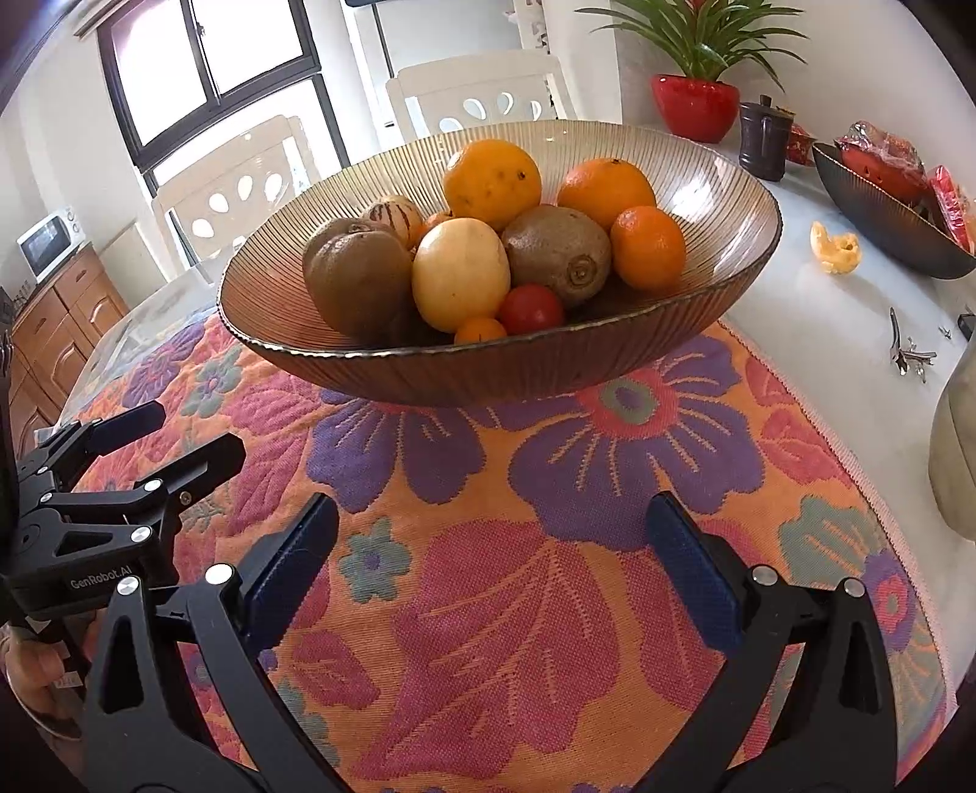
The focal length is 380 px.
If the robot finishes with the dark mug and moves on to the yellow fruit located at (461, 273), is its sideways motion in the image to the left or right?

Left

If the small orange tomato located at (479, 329) started tipping sideways toward the dark mug, which side of the small orange tomato located at (479, 329), right or left as the camera sees it, would need a brace?

Right

If the red-potted plant were moved to exactly where the red tomato located at (531, 308) is, would it look smaller in the photo?

No

Would the red-potted plant have to move leftward in the image to sit directly above or below the small orange tomato located at (479, 329)?

Yes

If paper is unrolled rightward across the image from beyond both, which of the red-potted plant or the red tomato located at (531, 308) vanishes under it first?

The red tomato

If the camera may only move in a straight line, which of the red-potted plant or the red tomato located at (531, 308) is the longer trip to bump?

The red-potted plant

